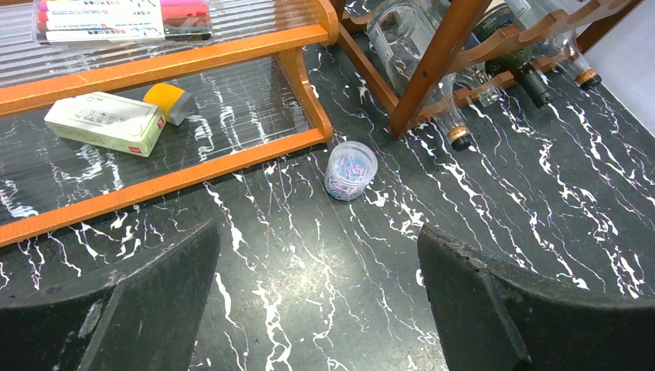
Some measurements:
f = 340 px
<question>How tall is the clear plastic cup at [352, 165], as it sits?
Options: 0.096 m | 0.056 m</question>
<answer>0.056 m</answer>
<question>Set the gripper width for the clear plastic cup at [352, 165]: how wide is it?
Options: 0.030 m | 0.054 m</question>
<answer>0.054 m</answer>
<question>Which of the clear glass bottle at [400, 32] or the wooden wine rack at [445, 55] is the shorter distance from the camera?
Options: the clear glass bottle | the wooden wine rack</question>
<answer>the wooden wine rack</answer>
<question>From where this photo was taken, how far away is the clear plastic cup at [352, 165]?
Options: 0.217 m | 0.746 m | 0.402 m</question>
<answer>0.402 m</answer>
